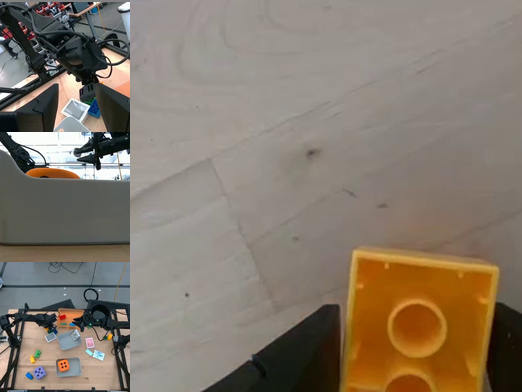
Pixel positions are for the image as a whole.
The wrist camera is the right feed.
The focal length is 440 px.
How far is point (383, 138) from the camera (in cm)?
11.2
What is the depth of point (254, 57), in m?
0.114
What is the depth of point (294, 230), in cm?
11.6
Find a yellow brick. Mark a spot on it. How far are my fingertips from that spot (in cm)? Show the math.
Where the fingertips would meet: at (408, 318), depth ≈ 11.0 cm
Yellow brick: at (411, 358), depth ≈ 9.3 cm
Forward = object depth − fingertip depth = 9.3 − 11.0 = -1.7 cm
Right of the fingertips ≈ -0.1 cm
Down from the fingertips ≈ 0.6 cm
Total distance = √(forward² + right² + down²) = √((-1.7)² + (-0.1)² + 0.6²) = 1.8 cm
